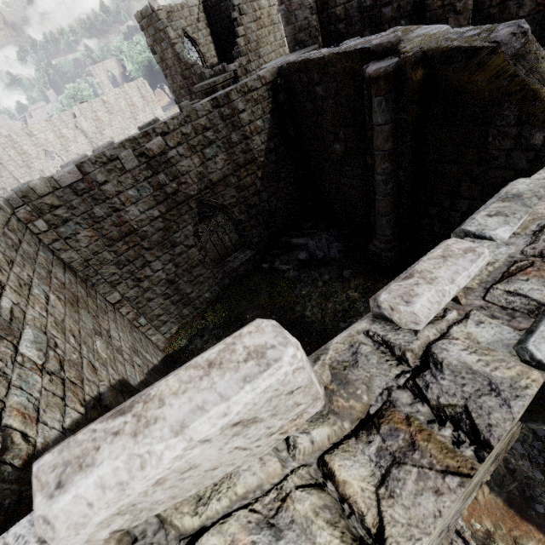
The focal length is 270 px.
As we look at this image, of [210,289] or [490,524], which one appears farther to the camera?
[210,289]

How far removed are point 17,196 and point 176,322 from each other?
6.42 meters

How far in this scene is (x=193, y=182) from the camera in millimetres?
9344

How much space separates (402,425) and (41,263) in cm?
795

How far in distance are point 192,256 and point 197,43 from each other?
17.9 m

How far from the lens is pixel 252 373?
31.6 inches

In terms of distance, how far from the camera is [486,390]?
979mm

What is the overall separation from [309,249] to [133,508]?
1074 centimetres

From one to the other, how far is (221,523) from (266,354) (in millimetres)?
497

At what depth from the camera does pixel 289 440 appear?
1.02 metres

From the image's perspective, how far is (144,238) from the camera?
9.24 m

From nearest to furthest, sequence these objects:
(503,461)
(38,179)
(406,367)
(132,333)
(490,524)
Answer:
(406,367)
(490,524)
(503,461)
(38,179)
(132,333)

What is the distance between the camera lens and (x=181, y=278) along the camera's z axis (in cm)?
1067

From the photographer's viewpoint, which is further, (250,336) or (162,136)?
(162,136)

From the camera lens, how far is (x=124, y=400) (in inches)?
222

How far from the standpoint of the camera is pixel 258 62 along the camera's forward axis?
656 inches

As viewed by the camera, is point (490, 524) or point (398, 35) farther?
point (398, 35)

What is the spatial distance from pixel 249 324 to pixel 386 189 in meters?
8.20

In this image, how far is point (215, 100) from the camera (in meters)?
8.68

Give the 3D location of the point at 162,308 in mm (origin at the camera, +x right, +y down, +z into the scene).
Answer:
(-4322, 1418, 10680)

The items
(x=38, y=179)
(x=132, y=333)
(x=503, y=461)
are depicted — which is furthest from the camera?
(x=132, y=333)

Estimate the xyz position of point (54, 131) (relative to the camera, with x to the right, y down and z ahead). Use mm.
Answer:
(-28180, -18182, 35156)

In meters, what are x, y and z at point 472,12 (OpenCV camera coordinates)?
(6.62, -8.62, 9.03)
